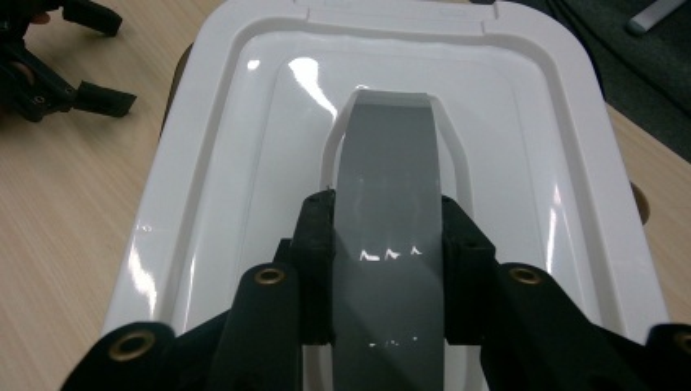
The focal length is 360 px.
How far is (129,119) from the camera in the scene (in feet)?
0.988

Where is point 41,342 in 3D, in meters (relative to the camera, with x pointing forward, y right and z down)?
(0.232, -0.200, 0.097)

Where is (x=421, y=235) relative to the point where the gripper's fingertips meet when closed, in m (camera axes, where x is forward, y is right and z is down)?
(-0.031, 0.009, 0.003)

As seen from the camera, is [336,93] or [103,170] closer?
[336,93]

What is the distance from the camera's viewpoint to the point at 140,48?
0.331 m

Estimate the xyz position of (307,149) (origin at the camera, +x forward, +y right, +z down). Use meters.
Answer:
(0.168, -0.018, -0.022)

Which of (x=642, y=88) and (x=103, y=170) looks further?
(x=642, y=88)

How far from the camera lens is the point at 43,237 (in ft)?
0.848

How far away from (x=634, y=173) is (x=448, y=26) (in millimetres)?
253

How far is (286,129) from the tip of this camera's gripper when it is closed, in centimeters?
7.9

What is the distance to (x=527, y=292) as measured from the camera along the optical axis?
6.5 centimetres

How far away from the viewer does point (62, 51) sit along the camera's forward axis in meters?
0.324

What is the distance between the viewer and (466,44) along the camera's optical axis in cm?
18.8

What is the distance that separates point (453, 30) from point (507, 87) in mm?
41

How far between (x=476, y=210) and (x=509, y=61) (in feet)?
0.293

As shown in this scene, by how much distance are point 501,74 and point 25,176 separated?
0.348 m

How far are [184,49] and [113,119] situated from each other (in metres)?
0.093

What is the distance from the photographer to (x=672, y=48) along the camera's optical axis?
1270 millimetres

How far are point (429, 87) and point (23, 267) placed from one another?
11.77 inches

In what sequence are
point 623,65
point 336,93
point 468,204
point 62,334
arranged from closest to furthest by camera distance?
point 468,204 < point 336,93 < point 62,334 < point 623,65

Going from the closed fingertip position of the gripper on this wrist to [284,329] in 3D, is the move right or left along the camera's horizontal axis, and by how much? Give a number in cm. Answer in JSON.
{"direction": "left", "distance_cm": 1.8}

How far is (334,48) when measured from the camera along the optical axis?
0.617ft

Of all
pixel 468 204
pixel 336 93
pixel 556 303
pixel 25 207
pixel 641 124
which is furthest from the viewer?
pixel 641 124

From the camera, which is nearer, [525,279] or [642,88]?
[525,279]

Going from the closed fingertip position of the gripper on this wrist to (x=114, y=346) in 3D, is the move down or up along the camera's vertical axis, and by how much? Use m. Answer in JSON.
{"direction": "down", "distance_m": 0.018}

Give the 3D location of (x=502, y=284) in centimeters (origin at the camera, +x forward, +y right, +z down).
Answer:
(6.8, 3.0, 1.7)

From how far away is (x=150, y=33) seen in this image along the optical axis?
1.112 ft
